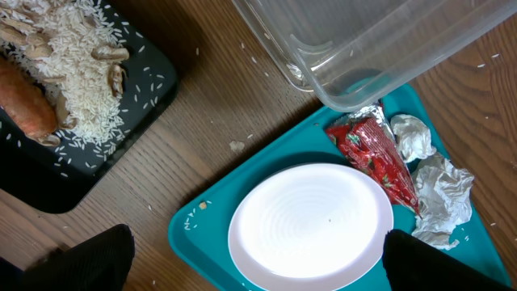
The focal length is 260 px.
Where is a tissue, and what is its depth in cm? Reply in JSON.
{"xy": [412, 132], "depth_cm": 24.8}
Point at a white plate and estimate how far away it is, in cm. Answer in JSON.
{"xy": [311, 225], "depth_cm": 30.6}
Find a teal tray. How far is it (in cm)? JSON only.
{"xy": [302, 146], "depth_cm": 27.2}
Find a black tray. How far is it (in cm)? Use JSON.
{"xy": [52, 192], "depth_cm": 25.4}
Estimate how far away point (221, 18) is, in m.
0.23
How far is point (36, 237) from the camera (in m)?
0.30
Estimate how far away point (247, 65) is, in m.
0.24
